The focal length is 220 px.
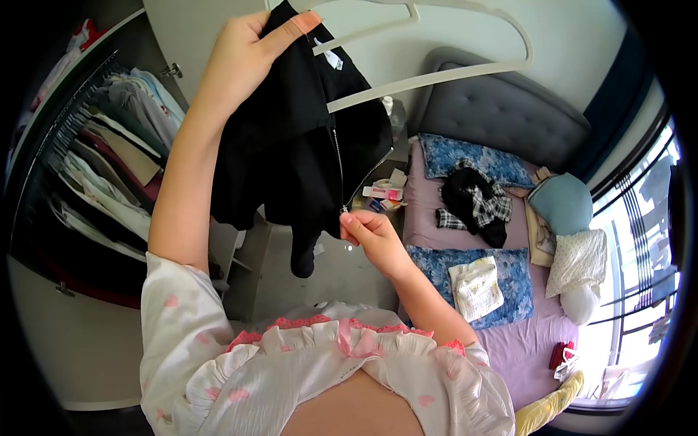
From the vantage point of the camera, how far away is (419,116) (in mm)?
1227

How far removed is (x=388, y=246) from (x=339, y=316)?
15.0 centimetres

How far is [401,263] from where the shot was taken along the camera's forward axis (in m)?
0.30

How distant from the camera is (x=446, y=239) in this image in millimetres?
1067

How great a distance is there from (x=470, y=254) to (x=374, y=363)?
3.040 feet

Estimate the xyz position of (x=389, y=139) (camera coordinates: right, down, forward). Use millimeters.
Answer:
(60, -104, 288)

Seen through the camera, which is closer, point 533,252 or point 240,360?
point 240,360

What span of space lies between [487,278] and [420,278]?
2.364 ft

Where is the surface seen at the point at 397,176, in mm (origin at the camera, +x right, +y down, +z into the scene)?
(332, -249, 1376)

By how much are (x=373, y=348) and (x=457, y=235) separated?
3.297 feet

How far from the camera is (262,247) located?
146.2cm

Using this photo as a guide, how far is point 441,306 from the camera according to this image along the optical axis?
12.08 inches

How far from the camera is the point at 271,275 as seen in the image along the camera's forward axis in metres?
1.47

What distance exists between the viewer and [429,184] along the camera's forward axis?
118.7cm

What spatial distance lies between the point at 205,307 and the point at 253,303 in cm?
124.7

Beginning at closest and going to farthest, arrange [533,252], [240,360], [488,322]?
[240,360]
[488,322]
[533,252]

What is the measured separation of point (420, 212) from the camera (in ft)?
3.73

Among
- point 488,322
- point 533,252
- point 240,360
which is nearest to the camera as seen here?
point 240,360

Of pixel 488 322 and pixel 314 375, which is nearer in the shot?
pixel 314 375

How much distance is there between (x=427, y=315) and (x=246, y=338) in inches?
10.36

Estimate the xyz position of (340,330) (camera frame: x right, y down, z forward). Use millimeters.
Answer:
(-5, 140, 249)

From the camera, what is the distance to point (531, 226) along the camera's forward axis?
1.03 m
